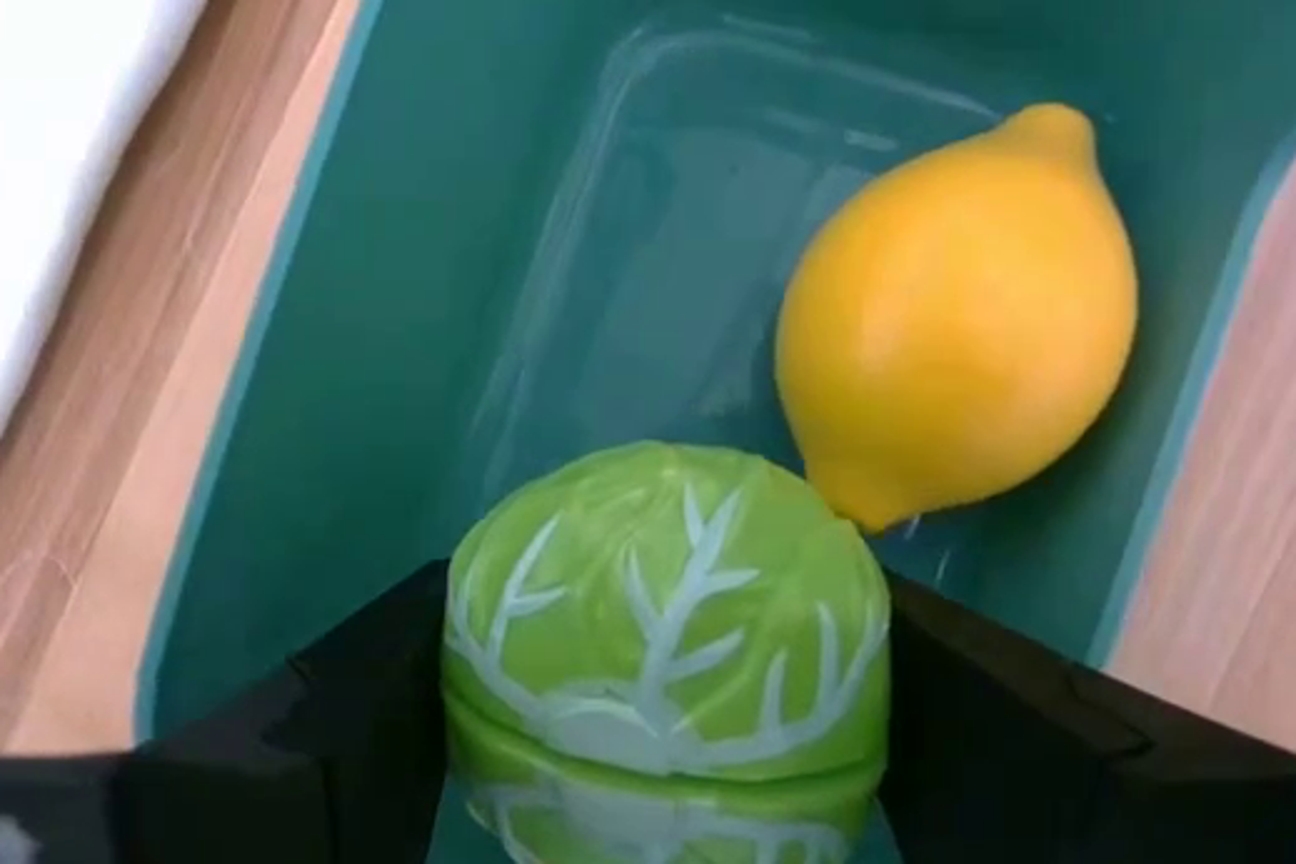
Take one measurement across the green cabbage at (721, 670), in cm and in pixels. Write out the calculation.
Physical size ≈ 4.5 cm
Edge pixels: (443, 670), (890, 670)
Size in pixels = 890 - 443 = 447 px
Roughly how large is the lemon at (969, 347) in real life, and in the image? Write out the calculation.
Physical size ≈ 4.4 cm
Edge pixels: (897, 167), (1023, 482)
Size in pixels = √((1023 - 897)² + (482 - 167)²) = 339 px
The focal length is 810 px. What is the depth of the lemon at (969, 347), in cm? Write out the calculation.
Depth = focal length · physical size / size in pixels = 810 · 4.4 / 339 = 10.5 cm
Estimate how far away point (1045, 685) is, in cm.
6.8
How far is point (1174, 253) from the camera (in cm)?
10.1
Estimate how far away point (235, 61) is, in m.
0.15
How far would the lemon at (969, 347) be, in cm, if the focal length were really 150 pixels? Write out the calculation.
Depth = focal length · physical size / size in pixels = 150 · 4.4 / 339 = 1.9 cm
